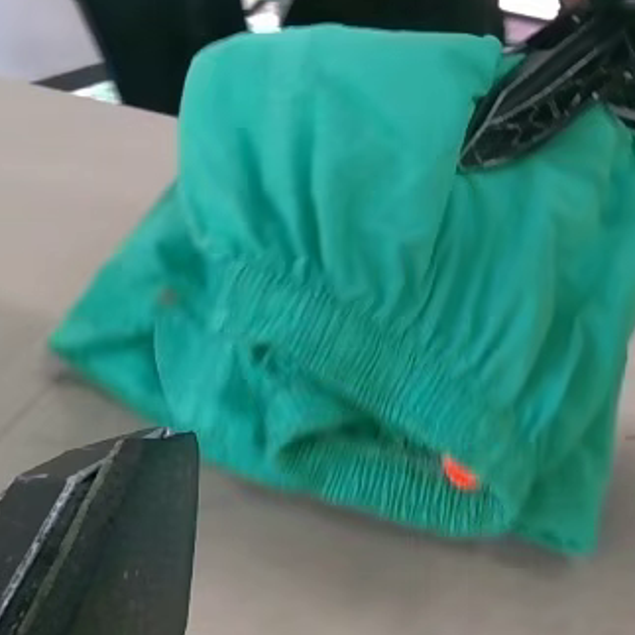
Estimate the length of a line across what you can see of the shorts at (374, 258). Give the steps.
Physical span: about 17.5 cm
Edges: (307, 495), (438, 33)
Span in pixels = sqrt((438 - 307)^2 + (495 - 33)^2) = 480 px
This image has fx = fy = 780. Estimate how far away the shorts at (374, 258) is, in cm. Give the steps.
Distance = focal length * physical span / span in pixels = 780 * 17.5 / 480 = 28.4 cm
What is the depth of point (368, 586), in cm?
29.0
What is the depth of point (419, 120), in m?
0.268
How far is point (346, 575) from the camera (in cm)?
29.5
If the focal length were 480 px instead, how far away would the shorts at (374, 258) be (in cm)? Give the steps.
Distance = focal length * physical span / span in pixels = 480 * 17.5 / 480 = 17.5 cm
